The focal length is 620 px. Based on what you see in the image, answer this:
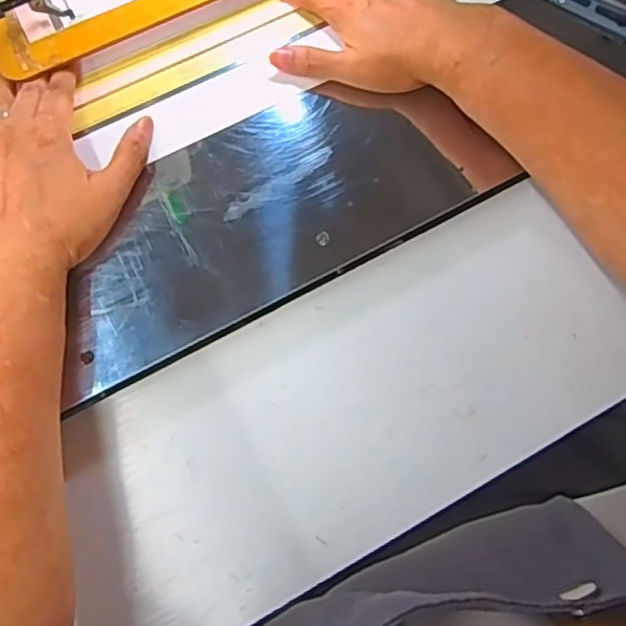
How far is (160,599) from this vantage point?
0.373m

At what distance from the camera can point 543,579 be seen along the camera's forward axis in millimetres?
267

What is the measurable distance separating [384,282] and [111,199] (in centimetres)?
18.3

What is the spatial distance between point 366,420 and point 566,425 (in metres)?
0.121

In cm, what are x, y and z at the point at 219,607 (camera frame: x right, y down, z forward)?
(-5.3, 15.7, 37.4)

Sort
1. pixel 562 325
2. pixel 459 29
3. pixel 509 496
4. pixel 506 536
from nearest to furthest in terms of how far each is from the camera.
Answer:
1. pixel 506 536
2. pixel 459 29
3. pixel 562 325
4. pixel 509 496

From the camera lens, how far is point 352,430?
39.4cm

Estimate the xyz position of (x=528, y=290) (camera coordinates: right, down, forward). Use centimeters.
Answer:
(13.9, -1.9, 40.8)

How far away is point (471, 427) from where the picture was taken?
39.5 centimetres

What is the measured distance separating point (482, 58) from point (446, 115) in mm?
64

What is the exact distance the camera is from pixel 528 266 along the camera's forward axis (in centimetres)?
40.8

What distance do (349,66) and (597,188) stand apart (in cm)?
17.6

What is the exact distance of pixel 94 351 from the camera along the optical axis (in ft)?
1.255

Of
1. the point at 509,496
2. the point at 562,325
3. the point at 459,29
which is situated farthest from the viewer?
the point at 509,496

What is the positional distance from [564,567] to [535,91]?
0.800 ft

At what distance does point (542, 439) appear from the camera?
39.4 centimetres

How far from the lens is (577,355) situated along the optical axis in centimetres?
40.4

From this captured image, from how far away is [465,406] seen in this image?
0.398 meters

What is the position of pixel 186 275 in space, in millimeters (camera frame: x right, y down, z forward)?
(-81, -27, 391)

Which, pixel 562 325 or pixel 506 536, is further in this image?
pixel 562 325

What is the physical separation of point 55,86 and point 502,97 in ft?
0.953

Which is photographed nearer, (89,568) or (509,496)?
(89,568)

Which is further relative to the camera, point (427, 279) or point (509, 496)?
point (509, 496)
